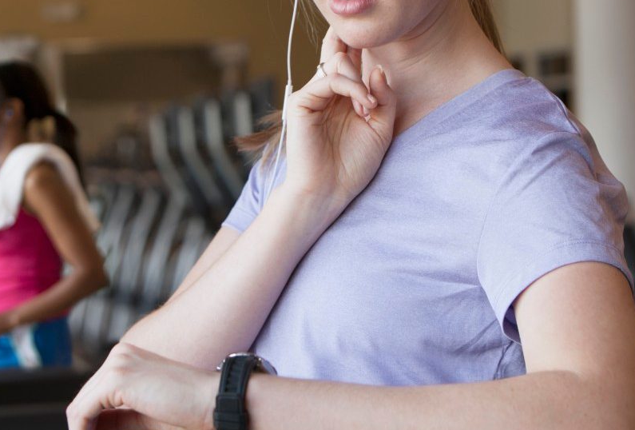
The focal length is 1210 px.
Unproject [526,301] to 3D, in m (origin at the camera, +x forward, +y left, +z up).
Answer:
(0.72, -0.12, -0.05)

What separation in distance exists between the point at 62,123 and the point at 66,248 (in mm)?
200

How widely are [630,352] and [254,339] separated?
0.29 metres

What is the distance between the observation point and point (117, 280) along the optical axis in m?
6.35

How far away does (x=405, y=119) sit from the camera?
2.80ft

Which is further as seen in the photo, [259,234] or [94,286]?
[94,286]

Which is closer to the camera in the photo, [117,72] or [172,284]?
[172,284]

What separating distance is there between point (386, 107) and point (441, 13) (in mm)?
83

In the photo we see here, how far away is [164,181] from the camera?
688cm

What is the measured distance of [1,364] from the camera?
1.84 m

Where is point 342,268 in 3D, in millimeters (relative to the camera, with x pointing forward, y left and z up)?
(816, -17, -36)

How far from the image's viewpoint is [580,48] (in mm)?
7066

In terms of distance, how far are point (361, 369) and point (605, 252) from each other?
18 cm

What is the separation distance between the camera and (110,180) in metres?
6.68

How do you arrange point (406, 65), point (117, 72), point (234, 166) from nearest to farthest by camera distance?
point (406, 65) → point (234, 166) → point (117, 72)

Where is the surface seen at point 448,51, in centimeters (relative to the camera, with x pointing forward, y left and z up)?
(86, -9, 12)

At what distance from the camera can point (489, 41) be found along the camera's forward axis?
90 centimetres

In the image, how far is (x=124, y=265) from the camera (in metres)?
6.96

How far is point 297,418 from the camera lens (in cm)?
71

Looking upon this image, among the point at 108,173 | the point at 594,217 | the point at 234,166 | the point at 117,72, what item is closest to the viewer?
the point at 594,217

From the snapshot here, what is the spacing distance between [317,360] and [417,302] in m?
0.08

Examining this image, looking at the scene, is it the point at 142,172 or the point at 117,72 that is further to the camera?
the point at 117,72

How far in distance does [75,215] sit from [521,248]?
3.58 ft
